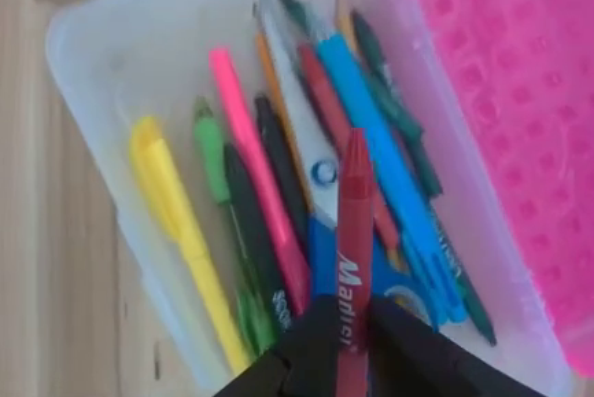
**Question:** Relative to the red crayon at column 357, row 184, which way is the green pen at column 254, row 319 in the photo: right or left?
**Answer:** Left.

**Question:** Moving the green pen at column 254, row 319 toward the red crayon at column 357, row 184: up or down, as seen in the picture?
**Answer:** Up.

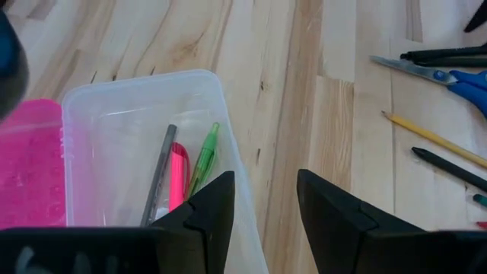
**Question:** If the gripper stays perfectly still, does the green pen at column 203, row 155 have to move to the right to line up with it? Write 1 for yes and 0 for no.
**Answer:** 1

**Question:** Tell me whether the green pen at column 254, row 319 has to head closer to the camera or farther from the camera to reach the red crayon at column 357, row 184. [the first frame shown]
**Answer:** Closer.

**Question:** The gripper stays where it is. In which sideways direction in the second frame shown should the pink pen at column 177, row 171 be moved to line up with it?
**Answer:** Right.

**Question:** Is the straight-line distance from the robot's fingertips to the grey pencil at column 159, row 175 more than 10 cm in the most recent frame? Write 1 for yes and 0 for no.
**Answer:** 1

